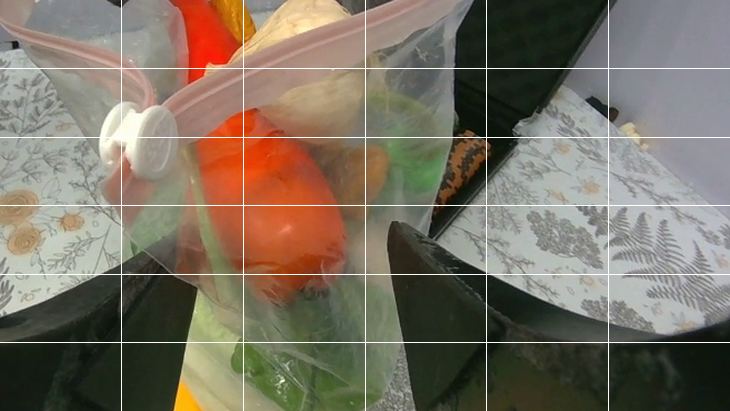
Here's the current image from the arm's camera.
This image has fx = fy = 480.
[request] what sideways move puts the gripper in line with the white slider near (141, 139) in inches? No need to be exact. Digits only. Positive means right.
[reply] -1
